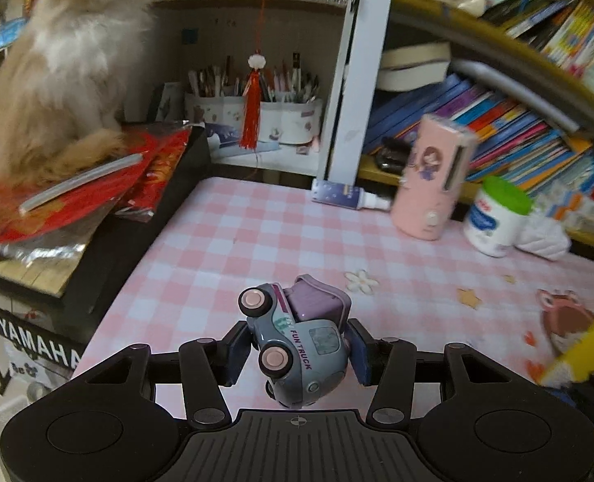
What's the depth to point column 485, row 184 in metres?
0.385 m
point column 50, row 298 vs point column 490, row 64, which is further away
point column 490, row 64
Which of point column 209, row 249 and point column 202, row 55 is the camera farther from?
point column 202, row 55
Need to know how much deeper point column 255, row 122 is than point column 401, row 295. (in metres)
0.099 m
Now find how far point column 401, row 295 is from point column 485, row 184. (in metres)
0.228 m
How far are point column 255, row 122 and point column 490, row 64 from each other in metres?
0.439 m
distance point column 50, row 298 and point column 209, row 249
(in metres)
0.194 m
